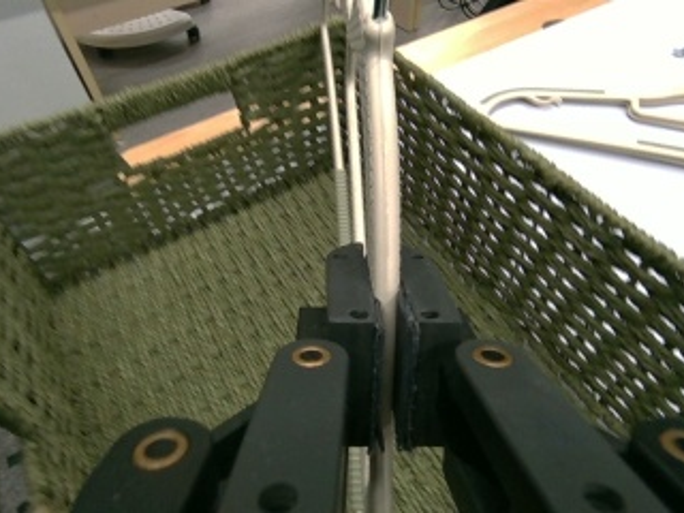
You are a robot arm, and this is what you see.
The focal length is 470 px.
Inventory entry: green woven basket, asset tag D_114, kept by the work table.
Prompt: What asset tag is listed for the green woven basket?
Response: D_114

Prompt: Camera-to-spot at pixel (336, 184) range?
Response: approximately 35.2 cm

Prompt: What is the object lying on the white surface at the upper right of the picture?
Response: A clothes hanger

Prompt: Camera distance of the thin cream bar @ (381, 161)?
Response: approximately 8.6 cm

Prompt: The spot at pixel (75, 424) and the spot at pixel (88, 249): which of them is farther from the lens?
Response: the spot at pixel (88, 249)

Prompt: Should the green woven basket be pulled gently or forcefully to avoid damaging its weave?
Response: Gently

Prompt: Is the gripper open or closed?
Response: The gripper is closed around a pale bar.

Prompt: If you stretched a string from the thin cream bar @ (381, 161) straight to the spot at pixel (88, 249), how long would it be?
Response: approximately 29.0 cm

